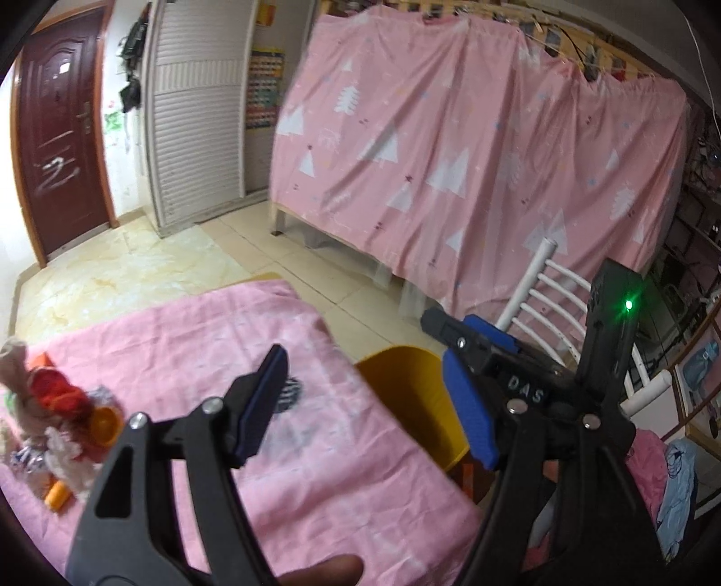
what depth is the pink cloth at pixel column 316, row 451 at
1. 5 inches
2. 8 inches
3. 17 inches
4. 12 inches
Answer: 2
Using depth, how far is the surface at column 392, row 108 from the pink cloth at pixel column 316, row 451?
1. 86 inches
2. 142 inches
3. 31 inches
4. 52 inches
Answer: 4
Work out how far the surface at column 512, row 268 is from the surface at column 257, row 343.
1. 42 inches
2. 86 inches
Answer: 1
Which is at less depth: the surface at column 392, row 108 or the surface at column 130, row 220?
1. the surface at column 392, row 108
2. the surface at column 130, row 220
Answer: 1
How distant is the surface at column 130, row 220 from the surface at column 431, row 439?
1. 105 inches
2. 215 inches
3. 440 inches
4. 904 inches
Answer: 1
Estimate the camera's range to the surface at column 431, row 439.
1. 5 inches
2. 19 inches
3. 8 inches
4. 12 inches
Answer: 2
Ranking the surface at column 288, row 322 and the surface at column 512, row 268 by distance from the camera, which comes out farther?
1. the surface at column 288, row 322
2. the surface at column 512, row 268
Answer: 2
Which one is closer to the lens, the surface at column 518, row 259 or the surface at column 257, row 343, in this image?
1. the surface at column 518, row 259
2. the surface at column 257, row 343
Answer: 2
